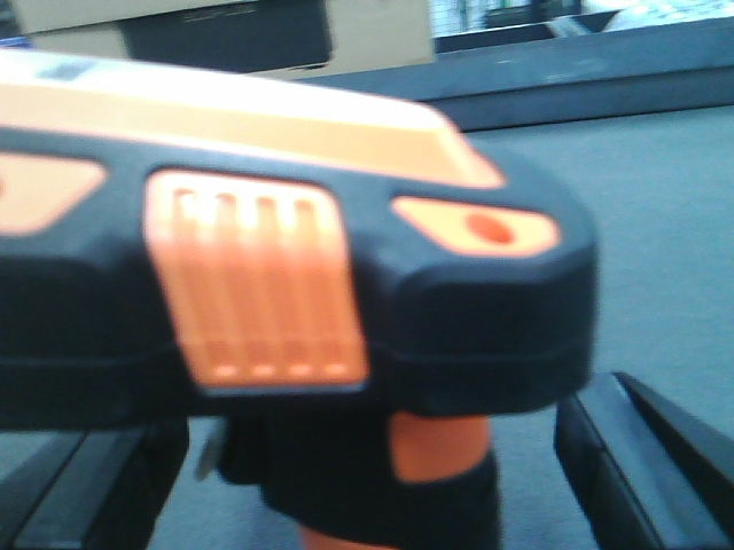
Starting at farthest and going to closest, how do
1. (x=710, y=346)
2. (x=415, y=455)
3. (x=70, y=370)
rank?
1. (x=710, y=346)
2. (x=415, y=455)
3. (x=70, y=370)

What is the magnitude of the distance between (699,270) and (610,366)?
0.359 feet

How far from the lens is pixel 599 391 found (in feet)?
0.308

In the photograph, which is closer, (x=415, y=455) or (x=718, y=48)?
(x=415, y=455)

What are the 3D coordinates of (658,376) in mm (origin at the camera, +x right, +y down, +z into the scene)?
(134, 54, 262)

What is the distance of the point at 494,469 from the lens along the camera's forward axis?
3.48 inches

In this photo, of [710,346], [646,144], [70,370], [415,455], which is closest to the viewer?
[70,370]

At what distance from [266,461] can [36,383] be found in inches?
1.62

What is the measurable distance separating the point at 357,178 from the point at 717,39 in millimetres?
639

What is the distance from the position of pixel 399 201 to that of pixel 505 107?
592 mm

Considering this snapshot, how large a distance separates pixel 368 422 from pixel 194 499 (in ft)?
0.616

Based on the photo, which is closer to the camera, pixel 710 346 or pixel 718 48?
pixel 710 346

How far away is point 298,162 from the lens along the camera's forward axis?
6.1cm

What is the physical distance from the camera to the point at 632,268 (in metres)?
0.347

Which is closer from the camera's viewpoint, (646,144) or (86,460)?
(86,460)

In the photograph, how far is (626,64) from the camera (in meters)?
0.576

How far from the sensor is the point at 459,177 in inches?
2.57

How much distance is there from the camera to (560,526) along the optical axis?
20.2 cm

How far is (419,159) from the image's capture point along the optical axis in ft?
0.215

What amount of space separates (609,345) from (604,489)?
220 mm

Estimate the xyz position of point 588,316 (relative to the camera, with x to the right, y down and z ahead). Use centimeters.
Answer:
(2.3, 0.6, 6.0)

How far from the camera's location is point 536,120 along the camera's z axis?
0.614 meters

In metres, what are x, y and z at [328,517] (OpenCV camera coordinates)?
(-0.006, 0.038, 0.084)
